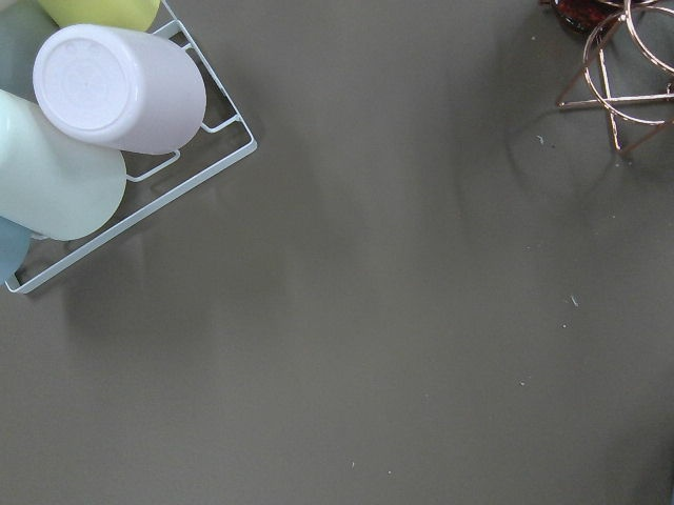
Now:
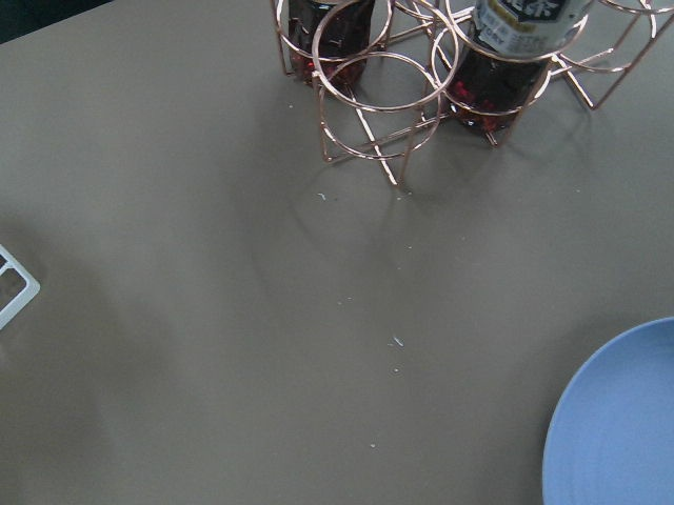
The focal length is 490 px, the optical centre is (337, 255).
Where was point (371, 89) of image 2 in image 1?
[621, 41]
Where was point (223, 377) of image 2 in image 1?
[401, 278]
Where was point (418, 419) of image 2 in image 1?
[570, 375]
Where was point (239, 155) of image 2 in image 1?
[470, 74]
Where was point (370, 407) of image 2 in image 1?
[528, 349]
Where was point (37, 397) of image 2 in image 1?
[235, 242]
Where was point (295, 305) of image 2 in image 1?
[484, 235]
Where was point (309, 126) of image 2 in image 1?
[547, 64]
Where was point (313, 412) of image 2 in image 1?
[474, 336]
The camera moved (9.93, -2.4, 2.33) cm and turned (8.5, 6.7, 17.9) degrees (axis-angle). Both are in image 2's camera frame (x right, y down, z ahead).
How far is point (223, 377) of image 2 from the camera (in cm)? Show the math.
In image 1: (401, 278)
Lens distortion: small
With the camera's turn undone = (401, 278) rotated by (-8.5, -6.7, -17.9) degrees = (360, 338)
Shift in x = 360 - 223 = 137 px
Pixels from centre = 360 - 337 = 23 px
Depth = (focal length * move right - pixels from centre * move ahead) / shift = (490 * 9.93 - 23 * 2.33) / 137 = (4865.7 - 53.59) / 137 = 4812.11 / 137 = 35.1 cm
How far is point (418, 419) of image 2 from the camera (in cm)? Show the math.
In image 1: (570, 375)
Lens distortion: small
With the camera's turn undone = (570, 375) rotated by (-8.5, -6.7, -17.9) degrees = (547, 377)
Shift in x = 547 - 418 = 129 px
Pixels from centre = 547 - 337 = 210 px
Depth = (focal length * move right - pixels from centre * move ahead) / shift = (490 * 9.93 - 210 * 2.33) / 129 = (4865.7 - 489.3) / 129 = 4376.4 / 129 = 33.9 cm
